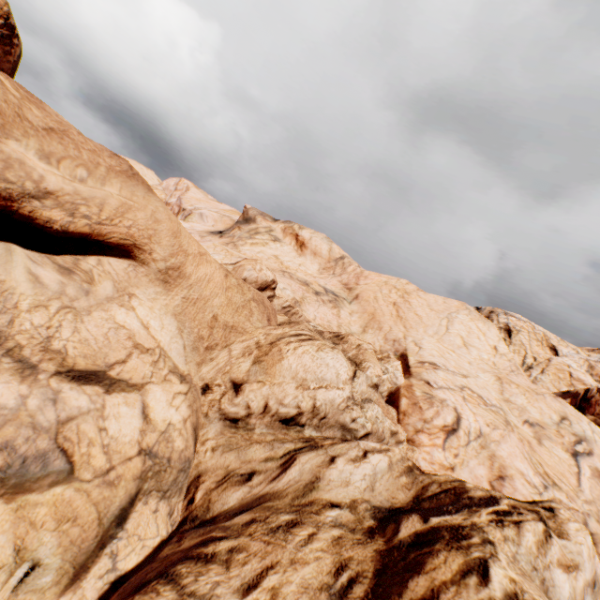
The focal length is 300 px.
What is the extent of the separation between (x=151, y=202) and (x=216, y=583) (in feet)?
31.2

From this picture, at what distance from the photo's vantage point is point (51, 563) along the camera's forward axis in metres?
5.46

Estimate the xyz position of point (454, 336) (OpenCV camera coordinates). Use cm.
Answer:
(1092, 255, 2123)

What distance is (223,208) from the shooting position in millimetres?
47562

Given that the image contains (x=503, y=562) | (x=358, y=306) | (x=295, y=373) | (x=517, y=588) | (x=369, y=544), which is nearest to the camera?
(x=517, y=588)

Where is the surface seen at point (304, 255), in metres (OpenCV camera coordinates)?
(0.46, -4.87, 32.81)

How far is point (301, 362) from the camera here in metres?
9.97

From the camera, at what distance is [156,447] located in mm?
7609

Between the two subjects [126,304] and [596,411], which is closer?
[126,304]

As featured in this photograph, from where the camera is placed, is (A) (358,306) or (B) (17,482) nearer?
(B) (17,482)

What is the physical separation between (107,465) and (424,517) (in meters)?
6.21

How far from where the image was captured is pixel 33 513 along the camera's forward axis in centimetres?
535

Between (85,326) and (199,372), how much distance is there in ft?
13.6

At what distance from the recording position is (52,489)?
5.60 metres

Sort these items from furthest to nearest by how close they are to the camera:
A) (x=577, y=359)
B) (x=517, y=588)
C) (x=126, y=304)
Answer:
(x=577, y=359)
(x=126, y=304)
(x=517, y=588)

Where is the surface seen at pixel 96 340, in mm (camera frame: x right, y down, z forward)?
(-5257, 1051, 7734)

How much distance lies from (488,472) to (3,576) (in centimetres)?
1619

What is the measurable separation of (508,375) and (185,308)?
19796mm

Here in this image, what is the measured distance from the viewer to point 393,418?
12.3 metres

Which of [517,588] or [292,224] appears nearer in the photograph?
[517,588]

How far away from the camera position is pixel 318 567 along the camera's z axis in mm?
4629

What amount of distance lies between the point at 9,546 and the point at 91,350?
381 centimetres

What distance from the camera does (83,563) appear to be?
226 inches
